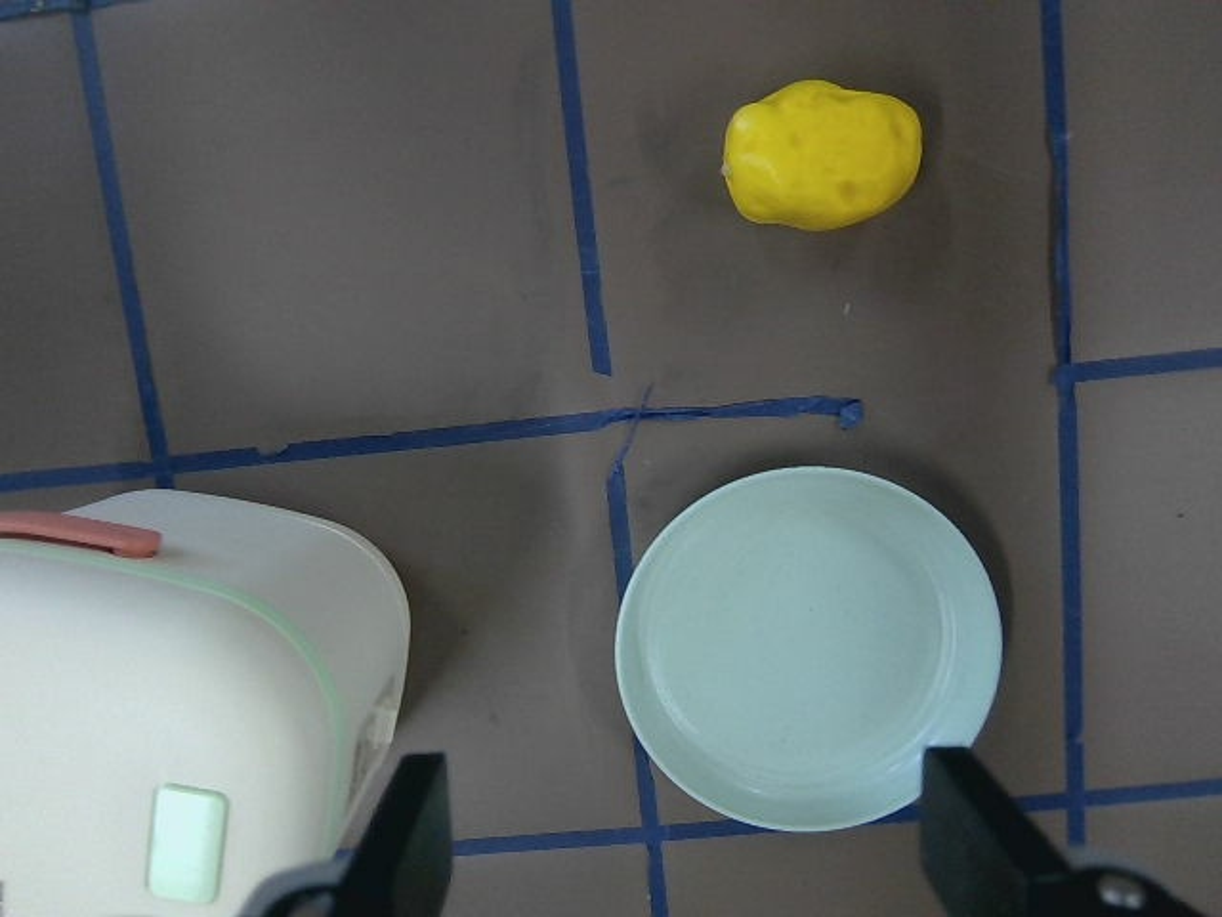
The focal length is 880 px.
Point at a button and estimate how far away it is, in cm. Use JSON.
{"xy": [188, 812], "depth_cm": 31.0}
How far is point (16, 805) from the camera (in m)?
0.311
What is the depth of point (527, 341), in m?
0.463
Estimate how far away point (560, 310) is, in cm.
46.0
